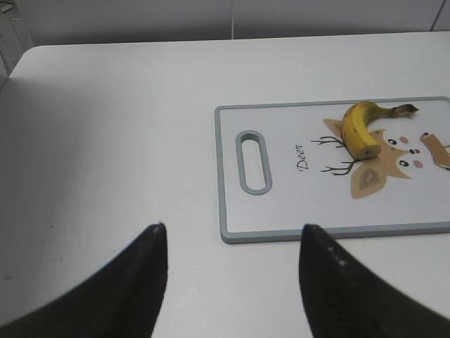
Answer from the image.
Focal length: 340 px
<question>Swinging the camera left or right would put the board at pixel column 310, row 181 closer to the centre of view. Which is it?</question>
<answer>right</answer>
<question>If you ran np.flipud on the photo, which side would the board at pixel column 310, row 181 appear on, left or right?</question>
<answer>right</answer>
